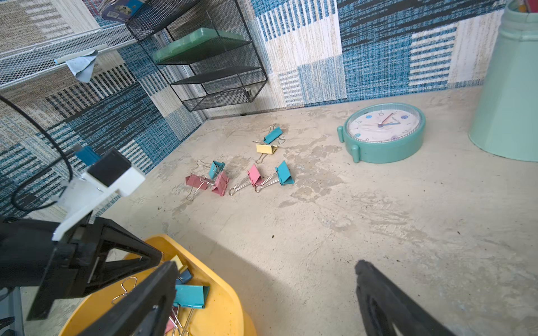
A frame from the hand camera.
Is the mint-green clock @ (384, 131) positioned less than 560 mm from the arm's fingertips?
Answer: yes
